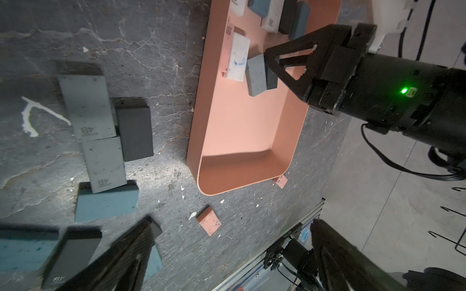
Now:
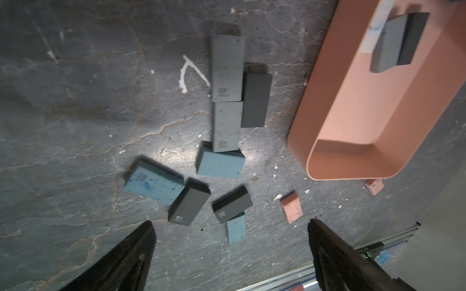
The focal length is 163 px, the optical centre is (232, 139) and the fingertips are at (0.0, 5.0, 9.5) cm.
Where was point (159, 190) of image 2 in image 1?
[15, 256]
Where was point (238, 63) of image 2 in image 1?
[102, 101]
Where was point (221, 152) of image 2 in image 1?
[104, 191]
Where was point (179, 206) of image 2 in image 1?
[55, 266]
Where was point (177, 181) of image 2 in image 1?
[43, 238]
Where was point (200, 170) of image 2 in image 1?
[77, 216]
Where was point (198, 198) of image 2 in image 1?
[84, 247]
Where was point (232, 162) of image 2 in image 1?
[122, 198]
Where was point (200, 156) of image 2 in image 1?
[76, 201]
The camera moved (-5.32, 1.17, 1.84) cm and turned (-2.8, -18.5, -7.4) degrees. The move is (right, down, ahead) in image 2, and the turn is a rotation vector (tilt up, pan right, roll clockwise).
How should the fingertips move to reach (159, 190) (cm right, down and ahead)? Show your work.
Same point in image 1: (15, 256)
Lens distortion: small
Without the rotation = (15, 256) rotated by (2.8, 18.5, 7.4) degrees = (115, 197)
Parallax in x = 115 - 159 = -44 px
Pixels from centre = 115 - 232 = -117 px
Depth = (focal length * move right - pixels from centre * move ahead) / parallax = (163 * (-5.32) - (-117) * 1.84) / (-44) = (-867.16 - (-215.28)) / (-44) = -651.88 / (-44) = 14.8 cm
Right of the camera ≈ -6.6 cm
Down from the camera ≈ 4.3 cm
Offset = (right, down, depth) - fingertips = (-6.6, 4.3, 14.8) - (0.0, 5.0, 9.5) = (-6.6, -0.7, 5.3) cm
Is that point where the fingertips would close? no
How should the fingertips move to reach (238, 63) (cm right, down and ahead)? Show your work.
Same point in image 1: (102, 101)
Lens distortion: small
Without the rotation = (102, 101) rotated by (2.8, 18.5, 7.4) degrees = (176, 89)
Parallax in x = 176 - 238 = -62 px
Pixels from centre = 176 - 232 = -56 px
Depth = (focal length * move right - pixels from centre * move ahead) / parallax = (163 * (-5.32) - (-56) * 1.84) / (-62) = (-867.16 - (-103.04)) / (-62) = -764.12 / (-62) = 12.3 cm
Right of the camera ≈ 0.5 cm
Down from the camera ≈ -5.3 cm
Offset = (right, down, depth) - fingertips = (0.5, -5.3, 12.3) - (0.0, 5.0, 9.5) = (0.5, -10.3, 2.8) cm
Is that point where the fingertips would close? no
